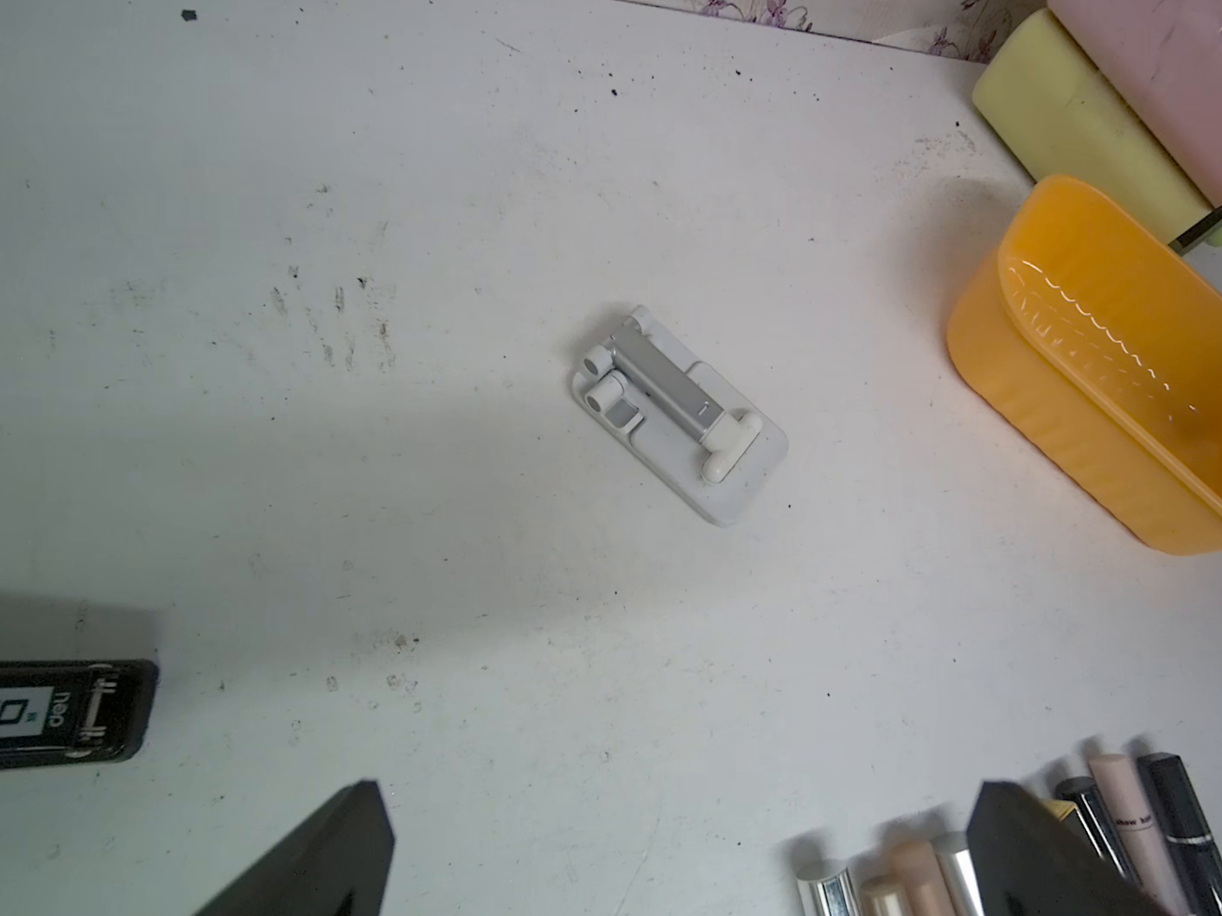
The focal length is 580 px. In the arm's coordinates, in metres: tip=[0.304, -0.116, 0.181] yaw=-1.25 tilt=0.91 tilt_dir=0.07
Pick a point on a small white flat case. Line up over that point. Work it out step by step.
Small white flat case: pixel (679, 412)
Going straight down, the gripper lands at: (578, 773)
Gap right in the picture ≈ 0.035 m
Gap up in the picture ≈ 0.154 m
Picture right, in the arm's axes = (cos(yaw), sin(yaw)) = (cos(-1.25), sin(-1.25)) = (0.315, -0.949)
Picture up, in the arm's axes = (-sin(yaw), cos(yaw)) = (0.949, 0.315)
Move = gap right × picture right + gap up × picture up = 0.035 × (0.315, -0.949) + 0.154 × (0.949, 0.315) = (0.157, 0.015) m
Target = tip + move = (0.304, -0.116) + (0.157, 0.015) = (0.461, -0.101) m
Distance to move = √(0.157² + 0.015²) = 0.158 m
Lined up before the move (within 0.02 m)? 0.158 ≥ 0.02, so no
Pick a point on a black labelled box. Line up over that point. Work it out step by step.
Black labelled box: pixel (14, 719)
Going straight down, the gripper lands at: (578, 773)
Gap right in the picture ≈ -0.173 m
Gap up in the picture ≈ 0.018 m
Picture right, in the arm's axes = (cos(yaw), sin(yaw)) = (cos(-1.25), sin(-1.25)) = (0.315, -0.949)
Picture up, in the arm's axes = (-sin(yaw), cos(yaw)) = (0.949, 0.315)
Move = gap right × picture right + gap up × picture up = -0.173 × (0.315, -0.949) + 0.018 × (0.949, 0.315) = (-0.037, 0.170) m
Target = tip + move = (0.304, -0.116) + (-0.037, 0.170) = (0.267, 0.054) m
Distance to move = √((-0.037)² + 0.170²) = 0.174 m
Lined up before the move (within 0.02 m)? 0.174 ≥ 0.02, so no
